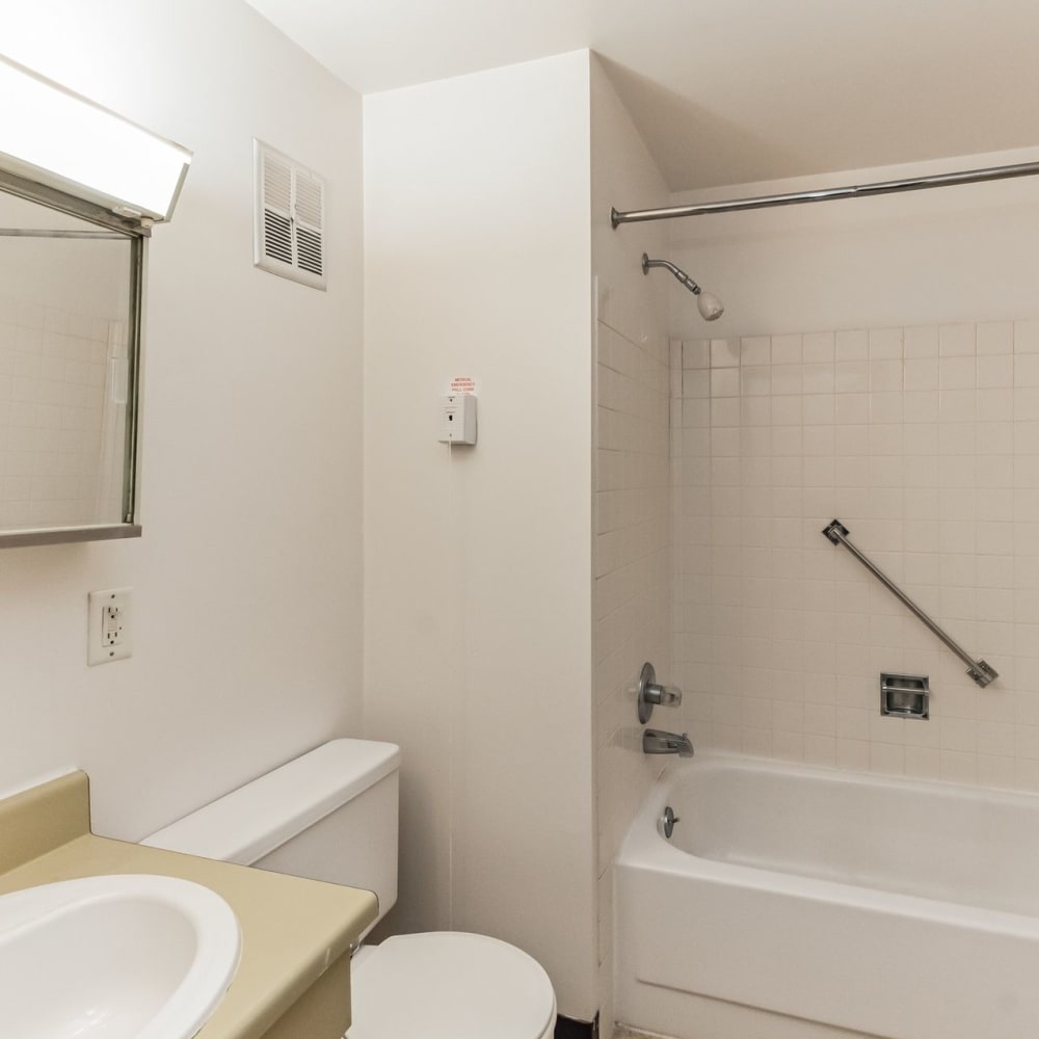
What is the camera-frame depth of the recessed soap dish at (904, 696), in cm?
246.5
